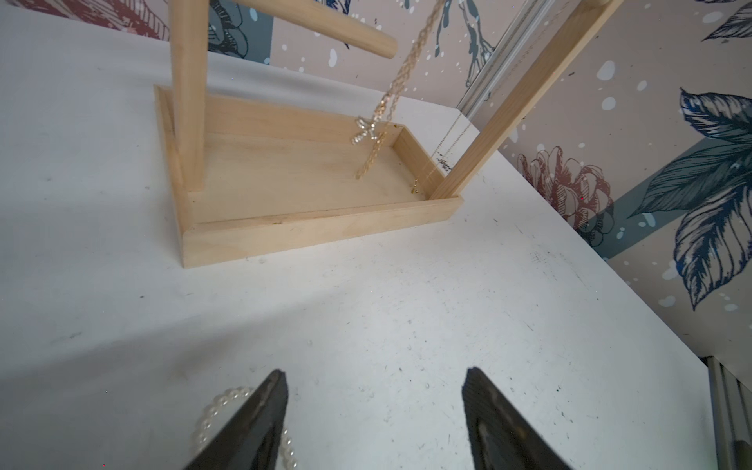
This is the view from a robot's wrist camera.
Could you tell me how far to the left or right the light-wood jewelry display stand near (318, 232) is from the fingers? Round it.

5 cm to the left

Forward distance along the gripper's axis, fingertips to the light-wood jewelry display stand near (318, 232)? Round it.

approx. 14 cm

